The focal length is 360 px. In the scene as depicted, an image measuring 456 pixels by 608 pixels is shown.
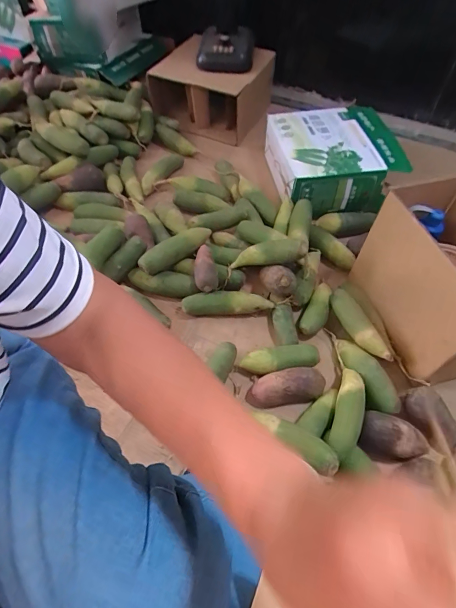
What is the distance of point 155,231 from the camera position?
0.97 m

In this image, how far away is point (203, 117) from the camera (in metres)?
1.29

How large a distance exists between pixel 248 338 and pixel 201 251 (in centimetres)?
23.9

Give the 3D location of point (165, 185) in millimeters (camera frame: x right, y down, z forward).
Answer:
(-190, -361, 1105)

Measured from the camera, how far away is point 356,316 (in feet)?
2.67

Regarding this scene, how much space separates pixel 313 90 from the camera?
1.46 m

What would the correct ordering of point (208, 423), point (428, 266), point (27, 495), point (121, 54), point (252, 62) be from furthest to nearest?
point (121, 54)
point (252, 62)
point (428, 266)
point (27, 495)
point (208, 423)

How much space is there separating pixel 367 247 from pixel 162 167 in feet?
2.36

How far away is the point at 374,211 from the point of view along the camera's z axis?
3.556 feet

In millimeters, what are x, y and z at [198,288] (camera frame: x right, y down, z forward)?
(-69, -37, 855)

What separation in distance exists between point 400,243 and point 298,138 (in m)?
0.49

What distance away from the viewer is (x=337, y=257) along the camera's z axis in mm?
972

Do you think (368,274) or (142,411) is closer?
(142,411)

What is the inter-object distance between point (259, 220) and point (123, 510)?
82.5cm

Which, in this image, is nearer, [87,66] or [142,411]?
[142,411]

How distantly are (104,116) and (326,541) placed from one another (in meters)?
1.34

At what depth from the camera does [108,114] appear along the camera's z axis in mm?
1186

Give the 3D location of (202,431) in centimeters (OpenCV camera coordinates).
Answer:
(-1.6, 8.1, 23.0)

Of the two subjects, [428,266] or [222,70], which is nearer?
[428,266]

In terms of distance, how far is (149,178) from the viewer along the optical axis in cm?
113.7

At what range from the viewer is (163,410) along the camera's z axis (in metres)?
0.24

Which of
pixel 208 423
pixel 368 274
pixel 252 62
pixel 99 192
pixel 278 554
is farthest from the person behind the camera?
pixel 252 62

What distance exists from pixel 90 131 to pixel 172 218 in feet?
1.46
